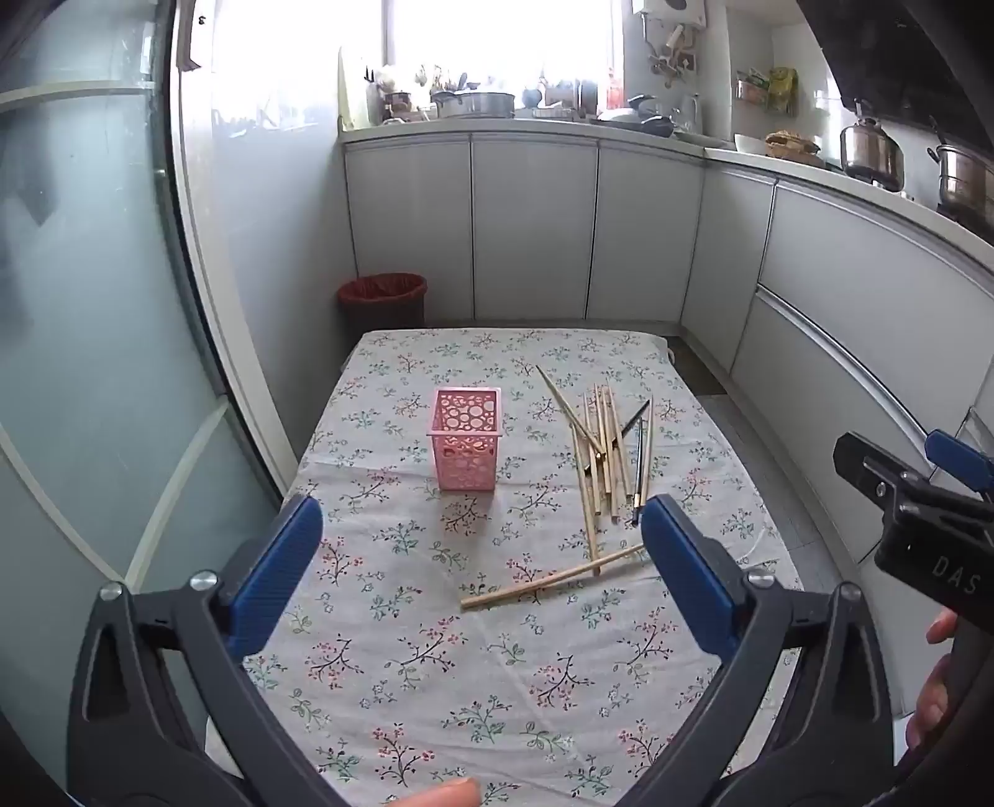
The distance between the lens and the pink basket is 40.8 centimetres.
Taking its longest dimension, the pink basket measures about 12.0 centimetres.
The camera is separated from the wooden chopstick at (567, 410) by 55.3 centimetres.
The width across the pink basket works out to 6.7 centimetres.
